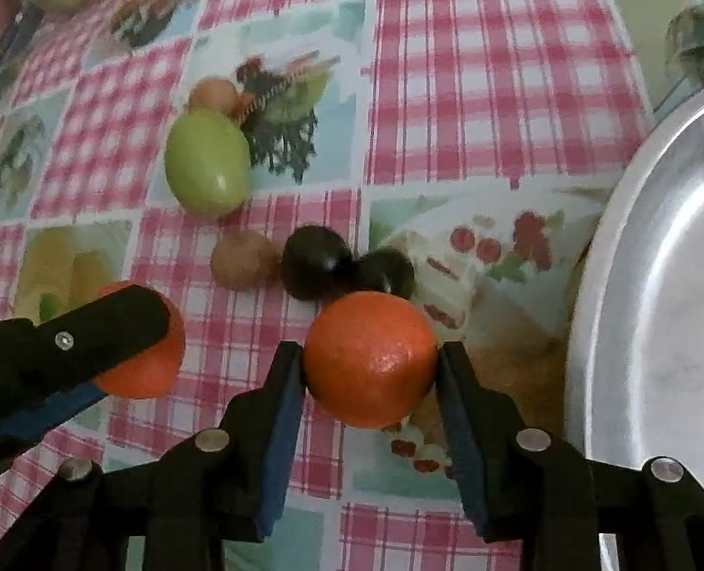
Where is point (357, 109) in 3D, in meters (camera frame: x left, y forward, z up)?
(-0.002, 0.196, 0.080)

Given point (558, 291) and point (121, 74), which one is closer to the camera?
point (558, 291)

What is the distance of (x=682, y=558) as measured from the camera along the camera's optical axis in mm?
48

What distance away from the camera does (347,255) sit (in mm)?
162

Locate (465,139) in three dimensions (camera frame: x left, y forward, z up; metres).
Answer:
(-0.046, 0.175, 0.059)

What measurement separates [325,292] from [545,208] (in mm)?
87

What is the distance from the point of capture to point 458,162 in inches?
6.85

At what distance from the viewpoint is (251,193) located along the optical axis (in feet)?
0.666

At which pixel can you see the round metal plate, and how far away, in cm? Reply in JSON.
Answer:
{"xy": [666, 211], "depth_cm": 13.1}

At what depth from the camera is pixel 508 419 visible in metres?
0.088

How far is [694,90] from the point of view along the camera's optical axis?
0.145 m

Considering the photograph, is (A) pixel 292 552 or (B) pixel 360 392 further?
(A) pixel 292 552

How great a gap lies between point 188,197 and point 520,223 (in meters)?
0.134

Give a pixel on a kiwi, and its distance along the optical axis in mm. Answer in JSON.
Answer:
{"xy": [243, 259], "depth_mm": 172}

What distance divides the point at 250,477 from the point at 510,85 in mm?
177

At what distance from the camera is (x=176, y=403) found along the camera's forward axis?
18.8cm

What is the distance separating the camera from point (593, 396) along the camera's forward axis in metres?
0.111

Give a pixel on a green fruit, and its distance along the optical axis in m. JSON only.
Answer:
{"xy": [206, 162], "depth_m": 0.175}

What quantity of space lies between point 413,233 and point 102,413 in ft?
0.570

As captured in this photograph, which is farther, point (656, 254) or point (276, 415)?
point (656, 254)
